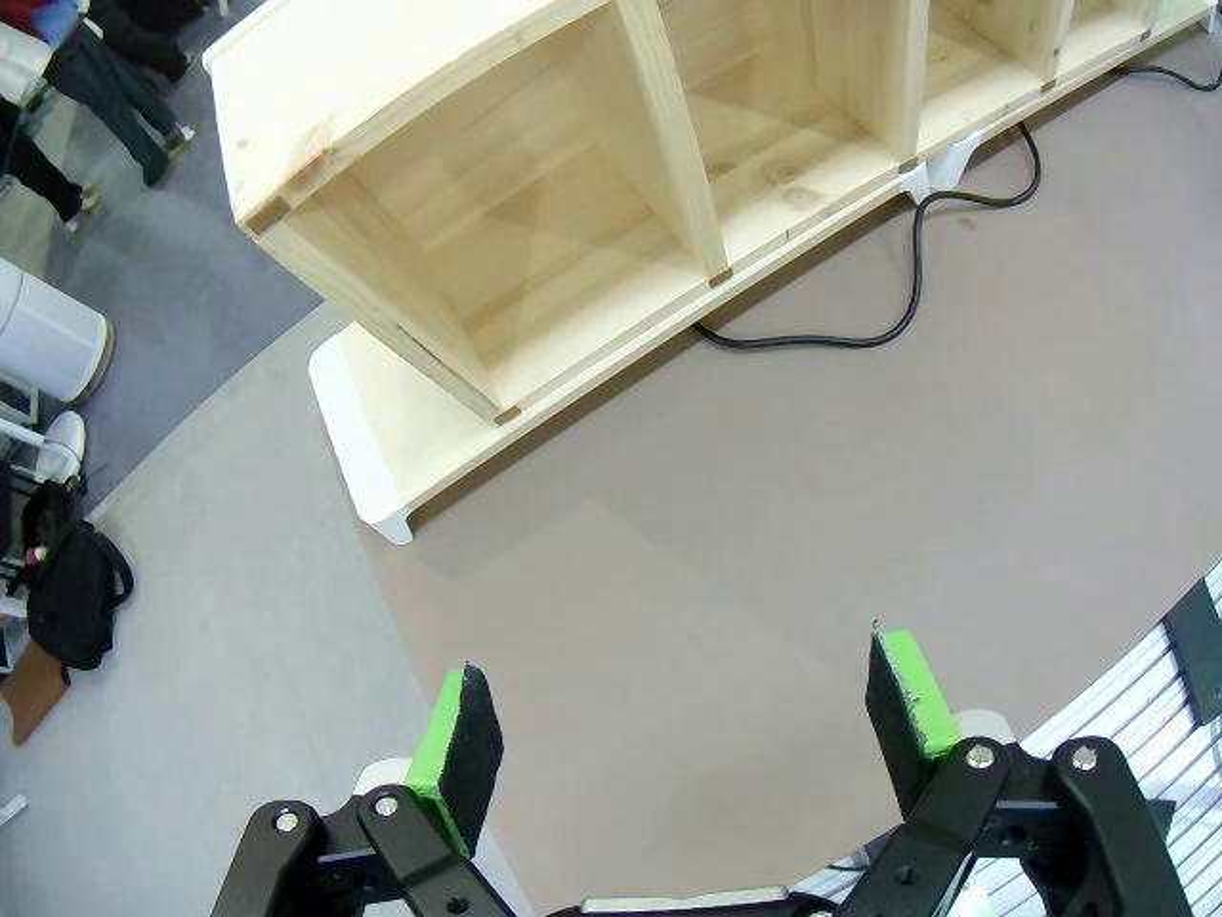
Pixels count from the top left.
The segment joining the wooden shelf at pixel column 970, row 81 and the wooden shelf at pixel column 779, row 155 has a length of 7.9 in.
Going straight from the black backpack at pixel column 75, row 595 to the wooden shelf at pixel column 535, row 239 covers 80.2 in.
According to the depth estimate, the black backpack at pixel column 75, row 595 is 65.5 in from the camera.
